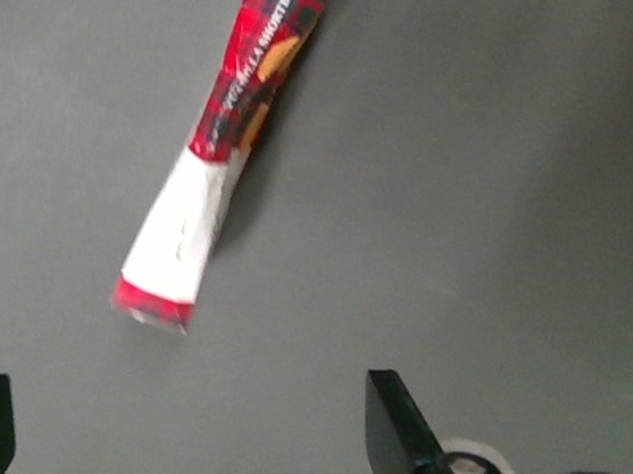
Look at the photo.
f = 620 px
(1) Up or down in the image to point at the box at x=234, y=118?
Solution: up
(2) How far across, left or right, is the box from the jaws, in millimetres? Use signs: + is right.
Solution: +15
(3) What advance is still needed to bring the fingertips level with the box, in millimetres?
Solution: 146
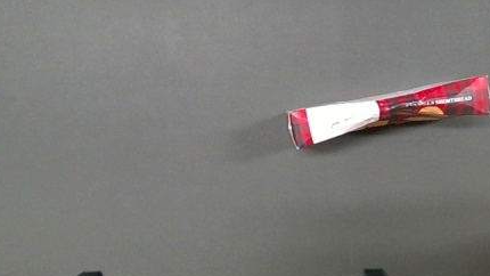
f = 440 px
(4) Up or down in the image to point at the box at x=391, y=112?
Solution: up
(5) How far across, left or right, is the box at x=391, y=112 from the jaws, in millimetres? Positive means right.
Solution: +151
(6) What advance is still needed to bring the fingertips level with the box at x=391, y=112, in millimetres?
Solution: 314
